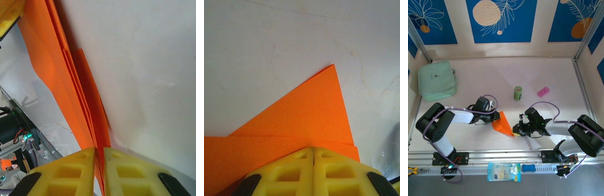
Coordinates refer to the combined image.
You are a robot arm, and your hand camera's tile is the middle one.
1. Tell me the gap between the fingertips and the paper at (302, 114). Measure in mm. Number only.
26
